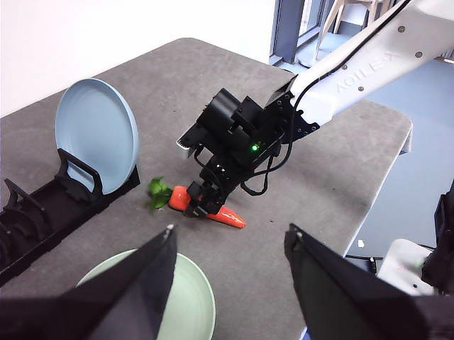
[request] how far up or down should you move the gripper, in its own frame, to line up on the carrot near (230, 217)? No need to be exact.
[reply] down 8 inches
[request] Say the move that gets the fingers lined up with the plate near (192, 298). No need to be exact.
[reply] left 2 inches, down 10 inches
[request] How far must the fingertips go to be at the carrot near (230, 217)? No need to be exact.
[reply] 16 inches
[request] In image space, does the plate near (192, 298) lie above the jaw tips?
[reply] no
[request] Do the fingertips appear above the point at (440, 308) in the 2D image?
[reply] yes
